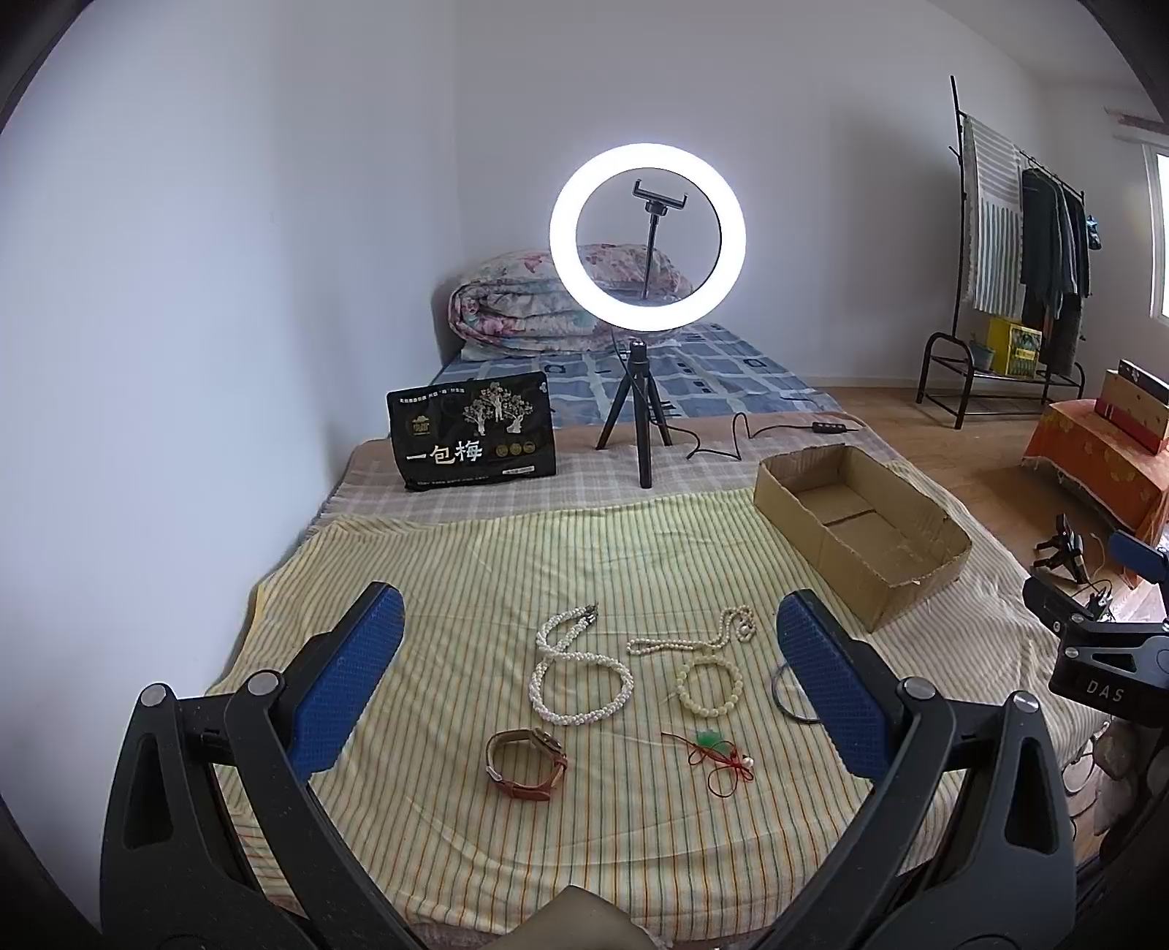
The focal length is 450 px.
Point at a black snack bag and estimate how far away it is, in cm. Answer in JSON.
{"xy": [476, 430], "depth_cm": 63.2}
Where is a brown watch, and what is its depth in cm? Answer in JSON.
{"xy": [530, 793], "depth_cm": 24.8}
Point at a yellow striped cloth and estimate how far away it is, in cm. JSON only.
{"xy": [635, 829], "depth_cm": 22.9}
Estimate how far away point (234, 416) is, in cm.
40.6
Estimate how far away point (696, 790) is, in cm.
25.3
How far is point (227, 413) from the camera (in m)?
0.39
